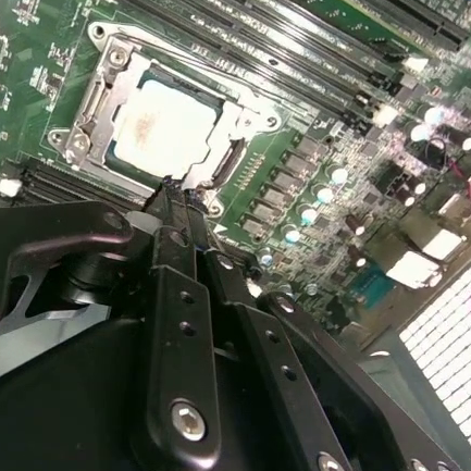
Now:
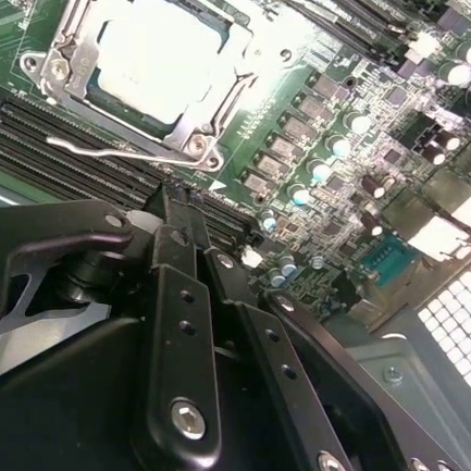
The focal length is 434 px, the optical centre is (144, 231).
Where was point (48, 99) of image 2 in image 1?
[72, 166]
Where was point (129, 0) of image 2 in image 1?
[138, 87]
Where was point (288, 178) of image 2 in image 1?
[281, 220]
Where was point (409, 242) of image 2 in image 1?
[388, 272]
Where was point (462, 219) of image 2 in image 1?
[431, 253]
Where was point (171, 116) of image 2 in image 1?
[177, 176]
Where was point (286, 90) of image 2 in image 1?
[274, 149]
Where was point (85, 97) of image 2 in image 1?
[103, 163]
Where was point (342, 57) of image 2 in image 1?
[320, 120]
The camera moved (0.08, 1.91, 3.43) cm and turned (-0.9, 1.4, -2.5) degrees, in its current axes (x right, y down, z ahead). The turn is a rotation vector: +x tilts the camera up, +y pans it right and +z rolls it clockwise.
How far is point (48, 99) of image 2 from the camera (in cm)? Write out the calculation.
Match in image 1: (72, 166)
Lens distortion: small
Without the rotation = (72, 166) rotated by (0.9, -1.4, 2.5) degrees = (64, 155)
Disparity in y = 155 − 99 = 56 px
Pixels from centre = 155 − 231 = -76 px
Depth = (focal length × move down − pixels from centre × move ahead) / disparity = (434 × 1.91 − (-76) × 3.43) / 56 = (828.94 − (-260.68)) / 56 = 1089.62 / 56 = 19.5 cm
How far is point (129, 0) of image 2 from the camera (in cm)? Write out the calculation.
Match in image 1: (138, 87)
Lens distortion: small
Without the rotation = (138, 87) rotated by (0.9, -1.4, 2.5) degrees = (134, 79)
Disparity in y = 79 − 0 = 79 px
Pixels from centre = 79 − 231 = -152 px
Depth = (focal length × move down − pixels from centre × move ahead) / disparity = (434 × 1.91 − (-152) × 3.43) / 79 = (828.94 − (-521.36)) / 79 = 1350.3 / 79 = 17.1 cm
